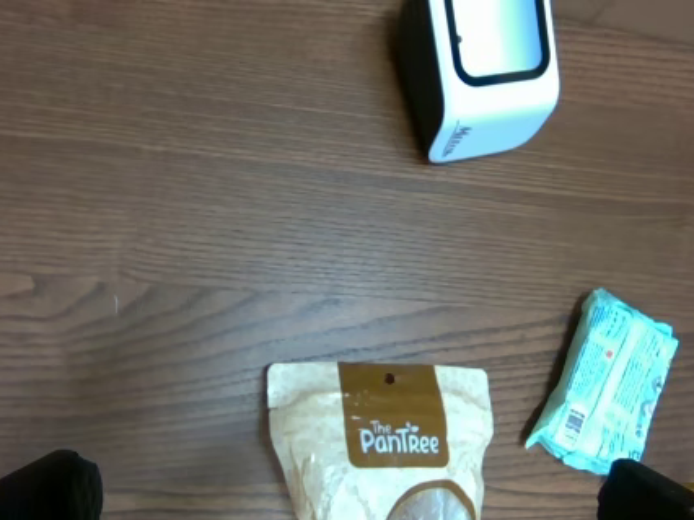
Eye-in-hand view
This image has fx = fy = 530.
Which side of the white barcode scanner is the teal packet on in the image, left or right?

right

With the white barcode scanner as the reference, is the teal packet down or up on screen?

down

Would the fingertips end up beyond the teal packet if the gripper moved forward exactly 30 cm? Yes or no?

yes

